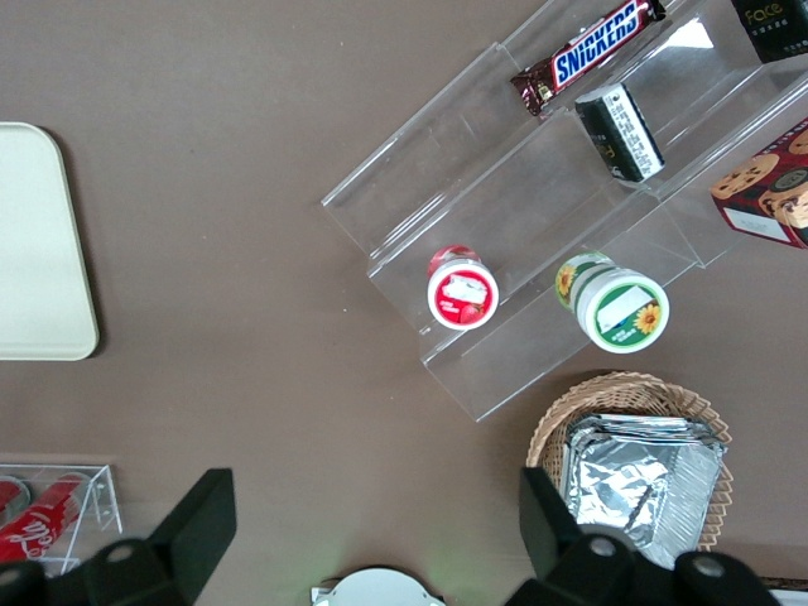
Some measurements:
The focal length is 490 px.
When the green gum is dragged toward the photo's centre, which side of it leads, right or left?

left

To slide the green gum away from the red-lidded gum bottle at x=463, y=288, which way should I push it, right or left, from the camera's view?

right

